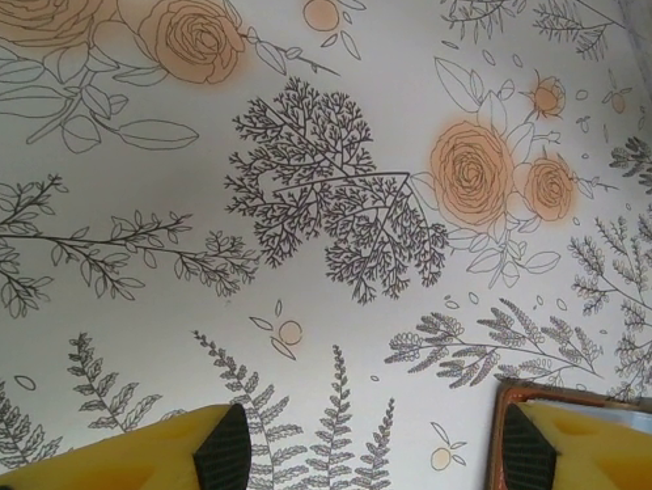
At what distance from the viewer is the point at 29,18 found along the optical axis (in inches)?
5.20

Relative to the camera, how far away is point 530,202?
20.1 centimetres

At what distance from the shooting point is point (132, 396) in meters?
0.138

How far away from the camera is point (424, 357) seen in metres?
0.176

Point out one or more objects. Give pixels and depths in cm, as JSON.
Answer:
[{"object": "flower-printed tabletop", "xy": [204, 320], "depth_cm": 14.6}]

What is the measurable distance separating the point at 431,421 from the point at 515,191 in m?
0.094

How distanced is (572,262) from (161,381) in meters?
0.167

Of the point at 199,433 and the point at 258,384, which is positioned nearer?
the point at 199,433

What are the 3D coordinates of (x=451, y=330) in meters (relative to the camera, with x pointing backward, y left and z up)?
(-0.181, -0.045, -0.031)

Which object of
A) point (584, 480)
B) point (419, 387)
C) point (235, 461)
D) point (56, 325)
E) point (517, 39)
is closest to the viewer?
point (584, 480)

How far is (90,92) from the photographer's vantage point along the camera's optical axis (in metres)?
0.137

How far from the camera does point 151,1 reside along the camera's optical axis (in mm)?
144

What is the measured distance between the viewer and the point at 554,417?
79 millimetres

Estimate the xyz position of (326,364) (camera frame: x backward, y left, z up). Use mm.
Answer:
(-161, 0, -38)

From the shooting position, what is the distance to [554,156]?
0.681 ft

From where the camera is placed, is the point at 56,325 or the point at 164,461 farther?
the point at 56,325

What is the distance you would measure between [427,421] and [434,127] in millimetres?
104

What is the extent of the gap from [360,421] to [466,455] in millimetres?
47
